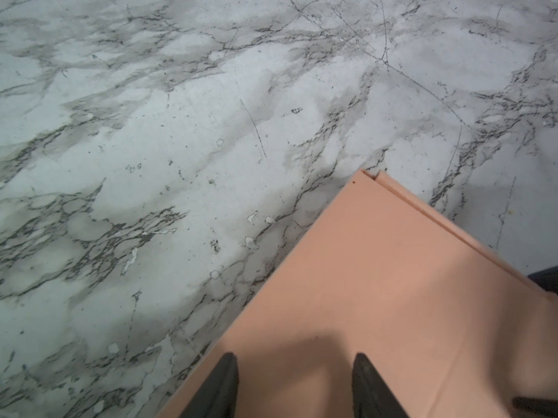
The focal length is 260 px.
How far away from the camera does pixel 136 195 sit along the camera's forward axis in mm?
163

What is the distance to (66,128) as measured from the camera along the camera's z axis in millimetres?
182

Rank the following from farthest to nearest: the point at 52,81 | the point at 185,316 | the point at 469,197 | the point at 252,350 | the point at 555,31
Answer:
the point at 555,31 → the point at 52,81 → the point at 469,197 → the point at 185,316 → the point at 252,350

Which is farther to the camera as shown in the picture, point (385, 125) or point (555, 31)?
point (555, 31)

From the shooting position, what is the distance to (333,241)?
0.110 meters

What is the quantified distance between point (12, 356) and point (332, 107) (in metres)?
0.228

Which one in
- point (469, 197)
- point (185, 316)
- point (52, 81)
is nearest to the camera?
point (185, 316)

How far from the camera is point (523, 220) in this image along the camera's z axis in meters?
0.168

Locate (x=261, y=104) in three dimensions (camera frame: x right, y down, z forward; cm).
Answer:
(-1.2, -7.2, 19.4)

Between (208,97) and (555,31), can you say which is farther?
(555,31)

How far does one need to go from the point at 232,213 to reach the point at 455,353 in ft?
0.418

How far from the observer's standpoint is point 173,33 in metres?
0.227

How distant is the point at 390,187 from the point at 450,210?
3.00 inches

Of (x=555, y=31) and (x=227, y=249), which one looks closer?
(x=227, y=249)

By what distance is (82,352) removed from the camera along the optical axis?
0.128 meters

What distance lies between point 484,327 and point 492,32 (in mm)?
282

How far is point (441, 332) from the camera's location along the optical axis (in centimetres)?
10.0

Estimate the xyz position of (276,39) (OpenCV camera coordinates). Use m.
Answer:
(-0.001, -0.135, 0.225)

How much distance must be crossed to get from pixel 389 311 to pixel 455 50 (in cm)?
24.9

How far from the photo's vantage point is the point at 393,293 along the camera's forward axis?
0.343 ft

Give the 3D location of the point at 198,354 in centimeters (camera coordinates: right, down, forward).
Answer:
(-4.0, 6.9, 12.9)

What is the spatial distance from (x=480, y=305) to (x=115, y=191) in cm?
20.2

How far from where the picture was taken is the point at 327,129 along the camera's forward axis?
0.618 ft
